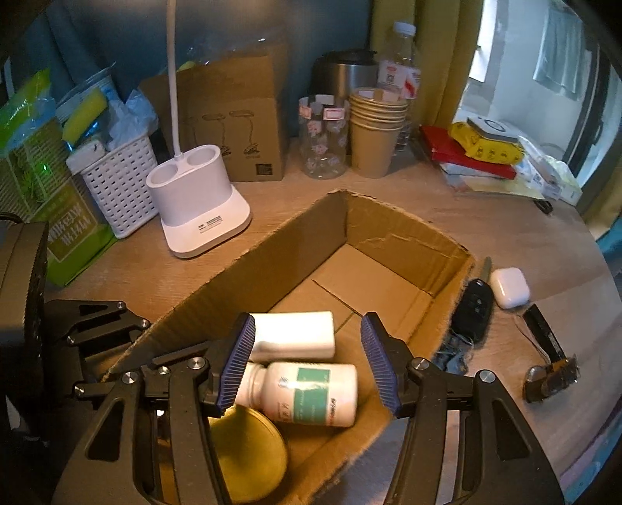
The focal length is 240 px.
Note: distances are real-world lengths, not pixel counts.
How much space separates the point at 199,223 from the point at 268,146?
12.4 cm

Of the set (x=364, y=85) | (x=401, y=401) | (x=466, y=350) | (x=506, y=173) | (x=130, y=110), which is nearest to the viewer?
(x=401, y=401)

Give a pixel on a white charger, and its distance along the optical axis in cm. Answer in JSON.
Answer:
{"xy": [294, 340], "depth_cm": 13.5}

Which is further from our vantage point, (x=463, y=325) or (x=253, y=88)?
(x=253, y=88)

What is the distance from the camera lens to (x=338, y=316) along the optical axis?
0.634 ft

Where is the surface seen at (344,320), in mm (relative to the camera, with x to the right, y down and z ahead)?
(30, 54, 191)

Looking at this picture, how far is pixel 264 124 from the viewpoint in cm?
24.7

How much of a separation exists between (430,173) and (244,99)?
28.6cm

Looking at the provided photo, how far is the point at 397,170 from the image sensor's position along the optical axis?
0.33m

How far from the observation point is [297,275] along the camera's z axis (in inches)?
8.09

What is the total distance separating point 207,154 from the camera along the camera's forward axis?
0.797ft

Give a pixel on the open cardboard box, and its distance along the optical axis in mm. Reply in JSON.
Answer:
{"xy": [404, 233], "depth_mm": 182}

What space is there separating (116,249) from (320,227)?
0.879 ft

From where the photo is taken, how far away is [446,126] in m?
0.35

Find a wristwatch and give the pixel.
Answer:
[548, 369]

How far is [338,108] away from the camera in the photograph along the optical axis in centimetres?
23.2

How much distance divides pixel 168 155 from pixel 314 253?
0.26 m

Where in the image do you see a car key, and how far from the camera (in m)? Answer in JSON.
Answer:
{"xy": [472, 311], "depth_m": 0.173}

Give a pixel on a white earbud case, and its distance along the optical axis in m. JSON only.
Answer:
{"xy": [509, 288], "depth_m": 0.178}

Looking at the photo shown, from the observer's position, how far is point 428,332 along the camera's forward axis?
0.446 ft

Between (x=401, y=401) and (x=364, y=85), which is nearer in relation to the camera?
(x=401, y=401)

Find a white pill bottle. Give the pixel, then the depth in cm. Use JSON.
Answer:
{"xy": [307, 392], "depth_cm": 11.8}

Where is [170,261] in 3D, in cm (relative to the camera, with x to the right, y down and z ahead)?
(-15.1, 0.8, 23.4)
